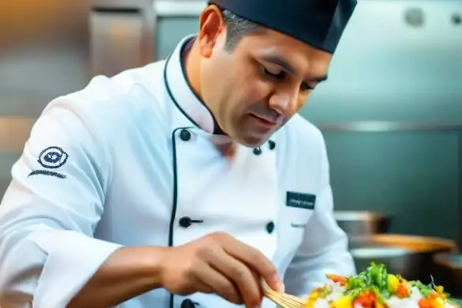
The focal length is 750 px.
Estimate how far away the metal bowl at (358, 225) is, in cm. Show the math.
Edge pixels: (335, 219), (390, 219)
Real size ≈ 27.0 cm
Size in the image = 390 − 335 = 55 px
Depth = focal length × real size / size in the image = 750 × 27.0 / 55 = 368.2 cm
